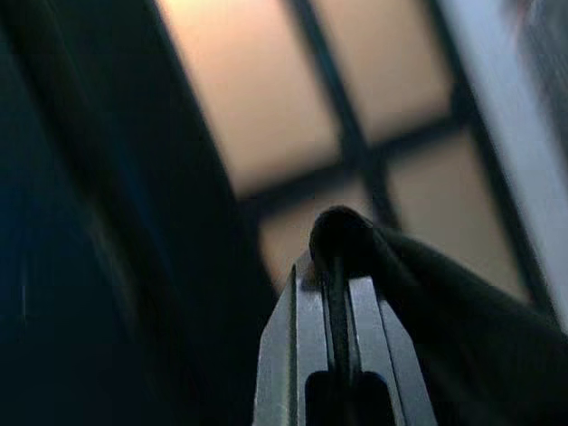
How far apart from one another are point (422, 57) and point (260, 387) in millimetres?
879

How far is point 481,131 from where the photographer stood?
0.821m

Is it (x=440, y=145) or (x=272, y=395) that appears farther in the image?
(x=440, y=145)

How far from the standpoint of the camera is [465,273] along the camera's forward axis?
0.096 meters

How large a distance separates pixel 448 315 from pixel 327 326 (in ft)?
0.126

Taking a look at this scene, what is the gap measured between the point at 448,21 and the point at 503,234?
494 millimetres

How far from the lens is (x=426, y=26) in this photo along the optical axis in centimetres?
80.4

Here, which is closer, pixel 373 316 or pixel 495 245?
pixel 373 316

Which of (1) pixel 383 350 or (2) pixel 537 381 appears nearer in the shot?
(1) pixel 383 350

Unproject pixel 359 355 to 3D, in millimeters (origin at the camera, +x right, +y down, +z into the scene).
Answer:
(14, 26, 68)

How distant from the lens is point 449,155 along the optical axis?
79.4 cm

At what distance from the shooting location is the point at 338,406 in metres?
0.068

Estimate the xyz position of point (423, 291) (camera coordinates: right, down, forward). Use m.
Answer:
(0.036, 0.020, 0.094)

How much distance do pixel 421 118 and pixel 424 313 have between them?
2.532 ft

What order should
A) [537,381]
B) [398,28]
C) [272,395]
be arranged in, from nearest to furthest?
[272,395]
[537,381]
[398,28]

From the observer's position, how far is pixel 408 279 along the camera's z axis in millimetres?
94

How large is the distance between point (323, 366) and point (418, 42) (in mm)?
884

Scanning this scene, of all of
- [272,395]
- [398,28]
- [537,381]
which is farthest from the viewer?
[398,28]

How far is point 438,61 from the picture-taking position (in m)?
0.808

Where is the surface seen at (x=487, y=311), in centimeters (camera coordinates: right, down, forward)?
(5.2, 2.5, 9.3)

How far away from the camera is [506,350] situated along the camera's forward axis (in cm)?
9.2

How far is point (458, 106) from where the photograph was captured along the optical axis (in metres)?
0.812
